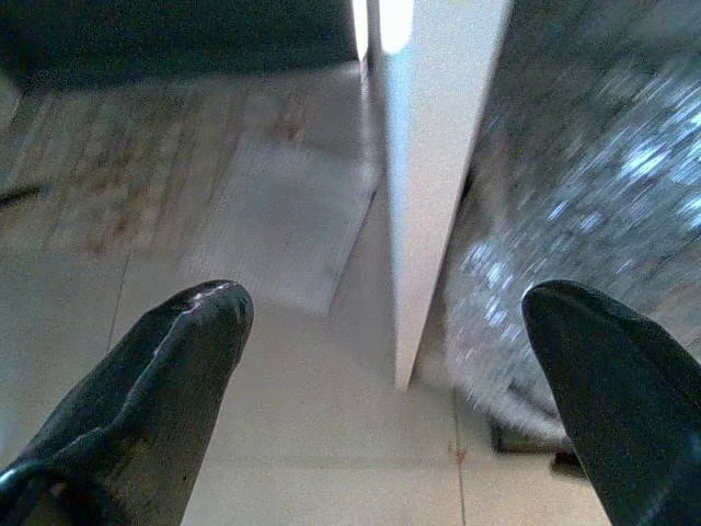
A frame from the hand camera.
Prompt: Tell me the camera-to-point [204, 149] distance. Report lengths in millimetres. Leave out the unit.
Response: 855

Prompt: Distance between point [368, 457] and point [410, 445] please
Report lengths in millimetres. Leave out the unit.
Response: 65

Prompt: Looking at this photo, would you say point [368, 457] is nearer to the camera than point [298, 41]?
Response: yep

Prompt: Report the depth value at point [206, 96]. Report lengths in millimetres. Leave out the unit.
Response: 895

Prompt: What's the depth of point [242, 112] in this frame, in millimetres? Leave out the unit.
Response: 875

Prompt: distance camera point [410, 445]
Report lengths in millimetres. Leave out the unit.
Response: 659

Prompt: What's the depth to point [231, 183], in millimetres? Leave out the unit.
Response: 827

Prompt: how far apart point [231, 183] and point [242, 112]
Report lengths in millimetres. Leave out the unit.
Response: 157

